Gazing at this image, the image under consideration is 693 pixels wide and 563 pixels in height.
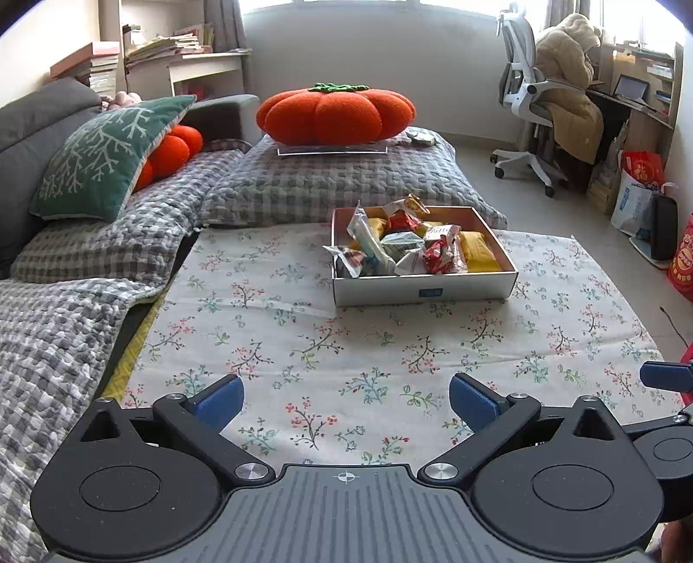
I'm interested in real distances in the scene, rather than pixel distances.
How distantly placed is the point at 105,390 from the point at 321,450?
0.27 meters

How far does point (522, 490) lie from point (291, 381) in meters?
0.31

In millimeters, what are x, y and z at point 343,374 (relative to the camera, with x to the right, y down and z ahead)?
(-4, 81, 344)

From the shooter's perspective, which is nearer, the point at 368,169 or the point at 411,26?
the point at 368,169

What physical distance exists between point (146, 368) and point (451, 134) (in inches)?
95.46

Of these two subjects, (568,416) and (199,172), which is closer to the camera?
(568,416)

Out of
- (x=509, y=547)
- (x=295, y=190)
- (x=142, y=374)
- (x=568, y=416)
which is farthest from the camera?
(x=295, y=190)

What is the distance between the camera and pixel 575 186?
1.64 m

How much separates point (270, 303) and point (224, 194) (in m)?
0.27

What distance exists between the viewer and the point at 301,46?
5.531 feet

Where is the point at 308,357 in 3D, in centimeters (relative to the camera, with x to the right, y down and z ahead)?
(-4.4, 6.6, 36.1)

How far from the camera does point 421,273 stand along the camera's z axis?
1.356ft

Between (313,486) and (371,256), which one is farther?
(371,256)

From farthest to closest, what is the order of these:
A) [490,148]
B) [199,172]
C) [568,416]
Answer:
[490,148] → [199,172] → [568,416]

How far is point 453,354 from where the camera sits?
0.35 m

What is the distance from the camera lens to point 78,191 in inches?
17.85

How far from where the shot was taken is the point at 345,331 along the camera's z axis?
0.39m

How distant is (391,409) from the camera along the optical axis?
31.1 cm

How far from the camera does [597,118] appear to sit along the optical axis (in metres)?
1.16

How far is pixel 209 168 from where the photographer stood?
2.218ft

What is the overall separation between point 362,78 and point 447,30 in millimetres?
730

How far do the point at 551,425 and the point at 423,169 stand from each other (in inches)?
24.18

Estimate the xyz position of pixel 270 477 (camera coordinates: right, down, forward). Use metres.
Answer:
(-0.016, 0.038, 0.060)
